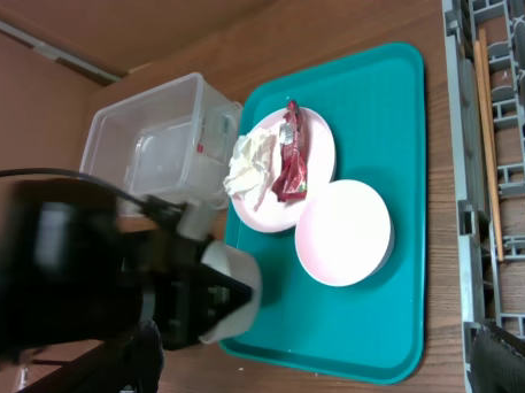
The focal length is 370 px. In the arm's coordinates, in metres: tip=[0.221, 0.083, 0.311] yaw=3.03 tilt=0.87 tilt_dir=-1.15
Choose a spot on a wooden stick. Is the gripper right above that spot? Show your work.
Wooden stick: at (487, 131)
Where the gripper would land: (489, 324)
Gap right in the image ≈ 0.023 m
Gap up in the image ≈ 0.188 m
Image right, in the arm's axes = (cos(yaw), sin(yaw)) = (cos(3.03), sin(3.03)) = (-0.994, 0.111)
Image up, in the arm's axes = (-sin(yaw), cos(yaw)) = (-0.111, -0.994)
Move = gap right · image right + gap up · image up = 0.023 · (-0.994, 0.111) + 0.188 · (-0.111, -0.994) = (-0.044, -0.184) m
New position = tip + move = (0.221, 0.083) + (-0.044, -0.184) = (0.177, -0.101) m
Distance to move = √((-0.044)² + (-0.184)²) = 0.189 m
Lined up (within 0.02 m)? 0.189 ≥ 0.02, so no
